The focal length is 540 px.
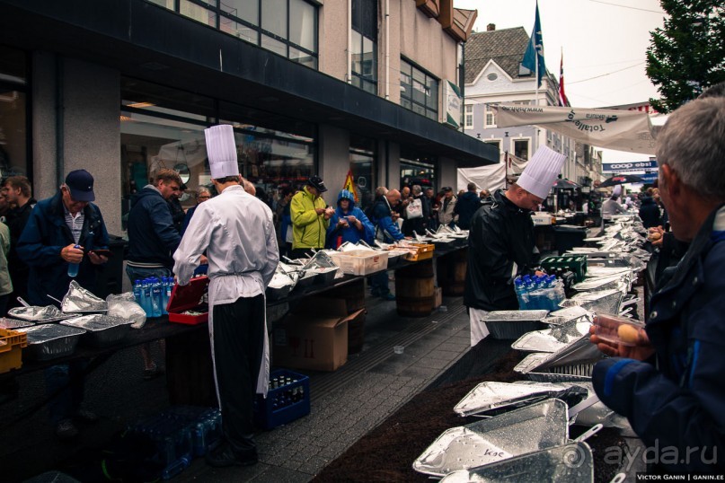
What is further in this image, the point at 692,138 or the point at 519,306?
the point at 519,306

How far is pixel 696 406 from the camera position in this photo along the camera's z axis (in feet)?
3.48

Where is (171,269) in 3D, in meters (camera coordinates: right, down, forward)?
(-1.93, 0.29, 5.41)

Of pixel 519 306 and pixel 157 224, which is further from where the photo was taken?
pixel 157 224

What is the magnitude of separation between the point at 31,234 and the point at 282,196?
22.0 ft

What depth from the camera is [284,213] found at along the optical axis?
9.91 m

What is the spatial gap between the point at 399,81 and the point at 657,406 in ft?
49.9

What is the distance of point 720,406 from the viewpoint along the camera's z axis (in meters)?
1.00

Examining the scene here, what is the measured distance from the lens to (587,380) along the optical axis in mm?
2186

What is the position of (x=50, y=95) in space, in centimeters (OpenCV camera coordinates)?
(-374, -175, 642)

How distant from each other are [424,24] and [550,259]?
13923 mm

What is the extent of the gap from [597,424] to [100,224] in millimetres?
4326

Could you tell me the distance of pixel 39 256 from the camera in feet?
13.7

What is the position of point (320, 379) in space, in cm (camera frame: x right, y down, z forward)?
(-44, 145, 563)

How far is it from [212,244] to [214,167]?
61 centimetres

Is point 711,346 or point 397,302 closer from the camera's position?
point 711,346

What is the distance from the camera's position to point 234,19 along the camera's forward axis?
31.6 ft

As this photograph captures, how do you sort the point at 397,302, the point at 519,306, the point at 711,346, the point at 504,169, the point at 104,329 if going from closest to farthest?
the point at 711,346
the point at 104,329
the point at 519,306
the point at 397,302
the point at 504,169

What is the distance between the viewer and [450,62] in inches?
765

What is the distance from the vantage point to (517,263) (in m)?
4.08

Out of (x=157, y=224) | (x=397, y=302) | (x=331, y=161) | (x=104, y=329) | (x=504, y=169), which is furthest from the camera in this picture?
(x=504, y=169)

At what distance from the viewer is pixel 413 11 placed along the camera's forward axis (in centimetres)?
1625

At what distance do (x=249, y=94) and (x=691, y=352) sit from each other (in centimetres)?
818
